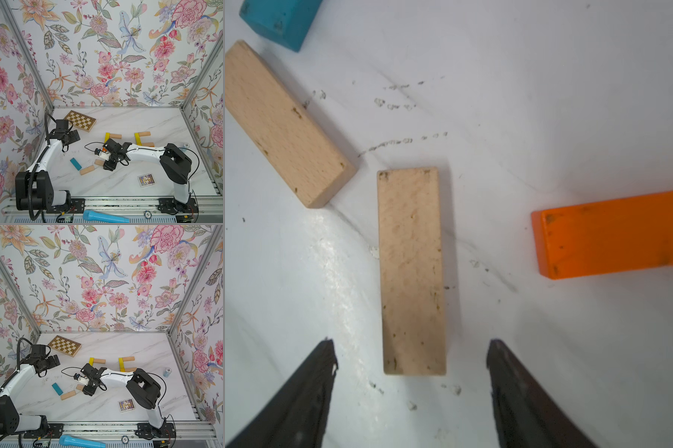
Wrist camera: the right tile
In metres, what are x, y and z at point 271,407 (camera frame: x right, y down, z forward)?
(-0.048, 0.046, 0.062)

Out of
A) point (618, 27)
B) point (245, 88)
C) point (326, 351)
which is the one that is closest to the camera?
point (326, 351)

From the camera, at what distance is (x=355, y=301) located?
12.8cm

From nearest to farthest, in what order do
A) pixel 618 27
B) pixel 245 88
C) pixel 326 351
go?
pixel 326 351
pixel 245 88
pixel 618 27

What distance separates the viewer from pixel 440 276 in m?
0.116

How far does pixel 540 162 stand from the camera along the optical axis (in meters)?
0.132

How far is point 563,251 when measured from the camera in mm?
120

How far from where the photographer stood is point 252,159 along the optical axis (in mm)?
124

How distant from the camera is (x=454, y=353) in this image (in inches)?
5.19

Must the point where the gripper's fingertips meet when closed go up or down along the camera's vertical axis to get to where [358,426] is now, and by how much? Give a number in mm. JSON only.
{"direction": "down", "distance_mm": 52}

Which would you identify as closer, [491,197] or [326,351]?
[326,351]

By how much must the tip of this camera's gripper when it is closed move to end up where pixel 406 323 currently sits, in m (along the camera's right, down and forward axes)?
(-0.005, -0.005, 0.020)

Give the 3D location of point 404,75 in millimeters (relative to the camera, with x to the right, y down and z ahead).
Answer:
(-24, -74, 129)

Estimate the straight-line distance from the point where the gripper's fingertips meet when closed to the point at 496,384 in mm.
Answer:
37

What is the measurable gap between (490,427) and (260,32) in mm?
224

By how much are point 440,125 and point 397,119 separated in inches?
0.91

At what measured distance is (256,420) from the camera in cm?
5.9

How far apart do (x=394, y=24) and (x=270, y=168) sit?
3.95 inches

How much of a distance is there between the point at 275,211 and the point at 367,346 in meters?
0.085

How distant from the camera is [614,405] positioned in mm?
134

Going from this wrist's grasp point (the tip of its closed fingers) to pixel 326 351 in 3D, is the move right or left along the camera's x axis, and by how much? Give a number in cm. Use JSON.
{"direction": "left", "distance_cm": 3.0}

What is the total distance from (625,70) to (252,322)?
22.8 centimetres

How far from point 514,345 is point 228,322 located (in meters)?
0.154

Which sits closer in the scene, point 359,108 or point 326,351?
point 326,351

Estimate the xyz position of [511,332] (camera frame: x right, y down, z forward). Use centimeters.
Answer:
(3.0, 5.0, 13.3)

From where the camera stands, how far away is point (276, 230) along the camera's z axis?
0.410 feet
